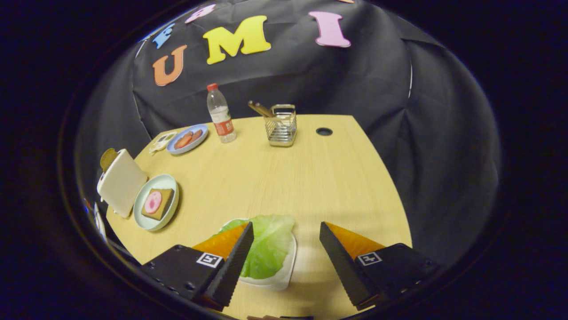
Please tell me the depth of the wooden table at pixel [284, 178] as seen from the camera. 12.5 inches
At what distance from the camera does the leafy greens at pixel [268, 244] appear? 6.9 inches
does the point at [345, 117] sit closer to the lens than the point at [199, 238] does no
